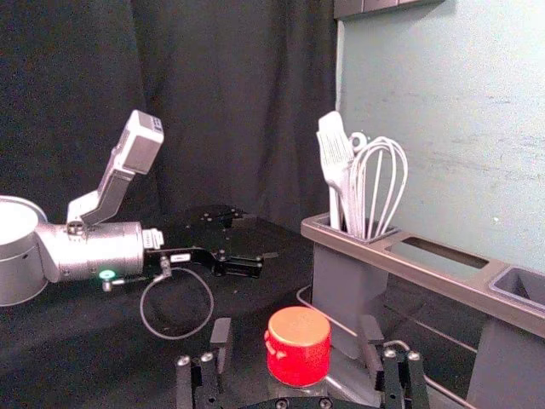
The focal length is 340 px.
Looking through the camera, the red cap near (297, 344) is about 14.2 centimetres away.
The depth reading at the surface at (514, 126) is 63.7 centimetres.
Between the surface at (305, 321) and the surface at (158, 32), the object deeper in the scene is the surface at (158, 32).
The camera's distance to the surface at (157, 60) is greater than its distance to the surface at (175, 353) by 33.3 centimetres.
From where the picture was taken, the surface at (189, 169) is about 81.9 centimetres away.
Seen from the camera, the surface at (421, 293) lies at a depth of 48.9 centimetres.
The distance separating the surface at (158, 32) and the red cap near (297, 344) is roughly 73.1 centimetres.
